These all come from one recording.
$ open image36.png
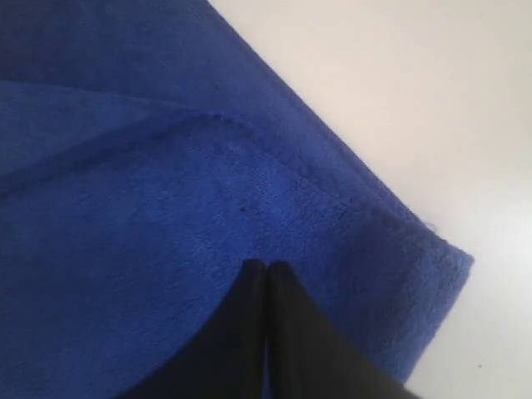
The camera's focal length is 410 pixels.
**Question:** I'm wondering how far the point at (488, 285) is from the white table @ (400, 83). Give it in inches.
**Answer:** About 3.6 in.

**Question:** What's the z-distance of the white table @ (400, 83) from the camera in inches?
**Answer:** About 6.8 in.

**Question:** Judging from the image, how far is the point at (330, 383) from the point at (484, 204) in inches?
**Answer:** About 5.5 in.

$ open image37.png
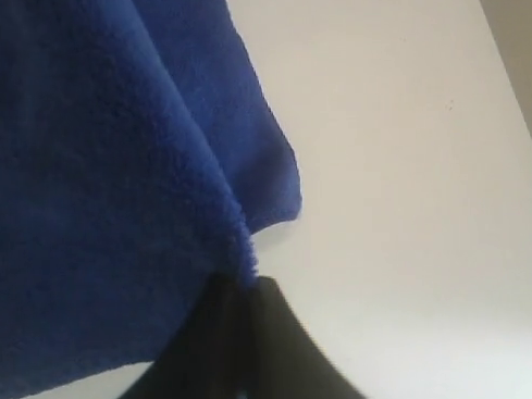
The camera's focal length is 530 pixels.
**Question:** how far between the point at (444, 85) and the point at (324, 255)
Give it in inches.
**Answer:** About 7.1 in.

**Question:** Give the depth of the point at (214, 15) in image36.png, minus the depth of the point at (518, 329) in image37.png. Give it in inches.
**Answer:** -9.7 in.

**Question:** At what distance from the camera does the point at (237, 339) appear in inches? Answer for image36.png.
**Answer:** About 3.0 in.

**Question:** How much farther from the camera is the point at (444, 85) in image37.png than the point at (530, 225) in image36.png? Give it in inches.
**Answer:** 8.9 in.

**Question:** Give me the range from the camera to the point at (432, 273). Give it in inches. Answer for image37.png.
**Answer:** About 14.3 in.

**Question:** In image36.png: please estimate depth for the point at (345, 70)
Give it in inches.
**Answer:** About 6.6 in.

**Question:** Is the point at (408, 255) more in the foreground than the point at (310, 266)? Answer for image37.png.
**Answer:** No.

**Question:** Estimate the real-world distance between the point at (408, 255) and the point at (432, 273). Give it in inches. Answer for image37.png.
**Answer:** About 1.0 in.

